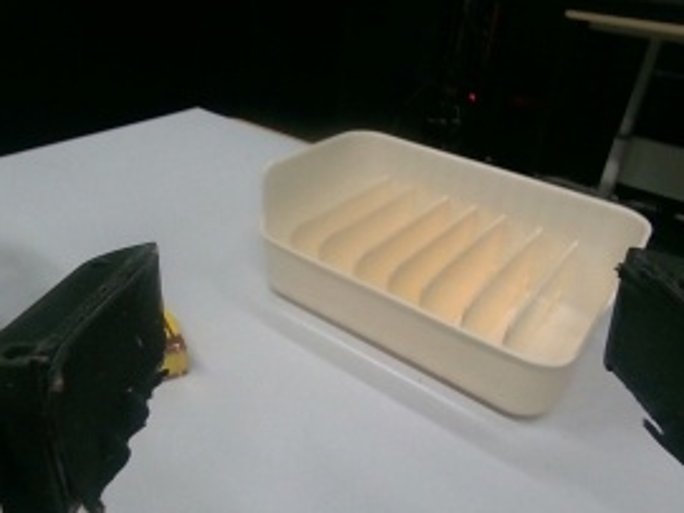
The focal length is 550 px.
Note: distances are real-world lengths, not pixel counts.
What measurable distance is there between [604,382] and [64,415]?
358 millimetres

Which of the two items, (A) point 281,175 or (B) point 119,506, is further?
(A) point 281,175

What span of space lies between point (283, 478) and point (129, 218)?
309 mm

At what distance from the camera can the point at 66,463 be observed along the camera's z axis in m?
0.07

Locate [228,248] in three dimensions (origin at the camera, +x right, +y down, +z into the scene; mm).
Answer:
(-96, -7, 463)

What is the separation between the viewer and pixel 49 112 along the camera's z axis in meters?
1.13

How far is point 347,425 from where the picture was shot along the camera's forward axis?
310 millimetres

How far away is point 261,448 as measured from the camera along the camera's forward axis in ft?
0.96

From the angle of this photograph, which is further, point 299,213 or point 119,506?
point 299,213

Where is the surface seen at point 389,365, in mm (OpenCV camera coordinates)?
(31, 70, 355)

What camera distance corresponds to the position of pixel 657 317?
81 millimetres

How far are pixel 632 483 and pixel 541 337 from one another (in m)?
0.12

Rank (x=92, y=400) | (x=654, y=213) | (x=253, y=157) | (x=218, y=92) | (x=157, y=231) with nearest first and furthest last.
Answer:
(x=92, y=400)
(x=157, y=231)
(x=253, y=157)
(x=218, y=92)
(x=654, y=213)

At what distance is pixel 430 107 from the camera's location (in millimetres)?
1838

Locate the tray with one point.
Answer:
(445,261)

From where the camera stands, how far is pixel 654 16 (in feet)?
3.32

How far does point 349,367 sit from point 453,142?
73.43 inches

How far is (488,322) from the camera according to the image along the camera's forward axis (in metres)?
0.37
